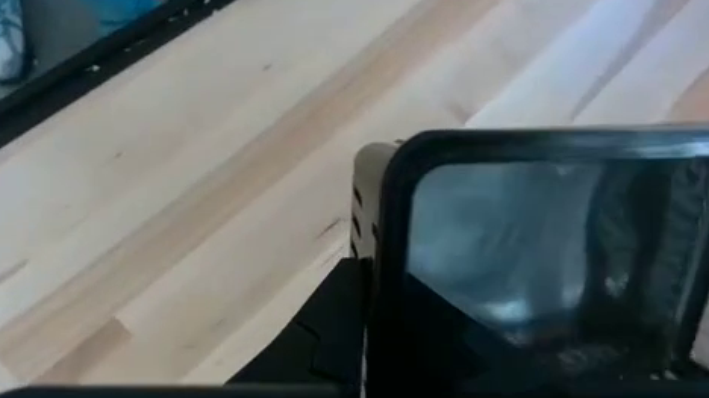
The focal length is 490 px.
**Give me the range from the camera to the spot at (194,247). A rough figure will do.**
The camera is 10 in from the spot at (194,247).

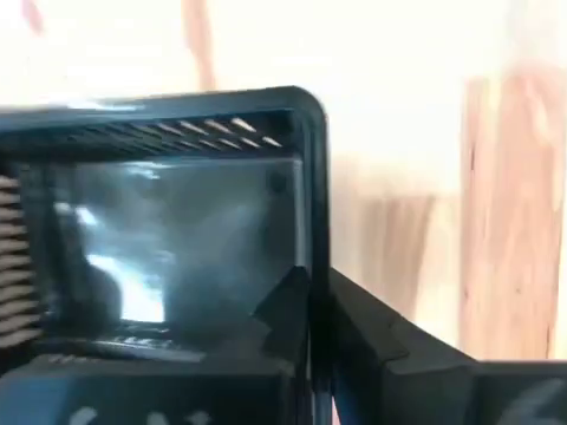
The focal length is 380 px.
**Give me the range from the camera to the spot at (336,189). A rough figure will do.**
The camera is 9 in from the spot at (336,189).

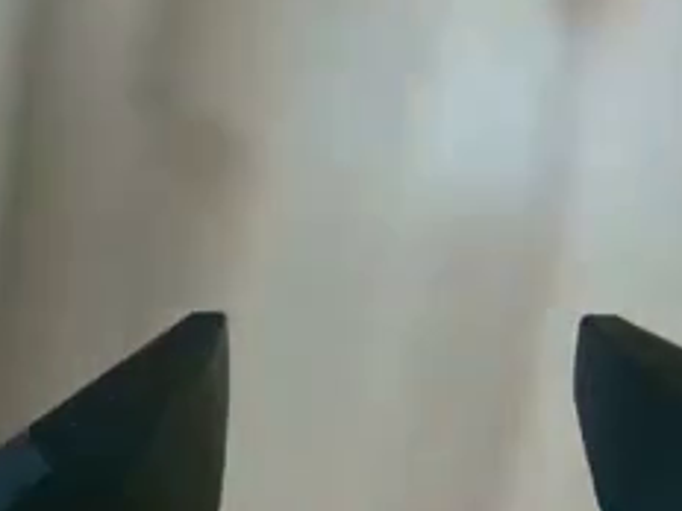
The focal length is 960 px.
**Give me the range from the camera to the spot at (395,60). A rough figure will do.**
The camera is 12 in from the spot at (395,60).

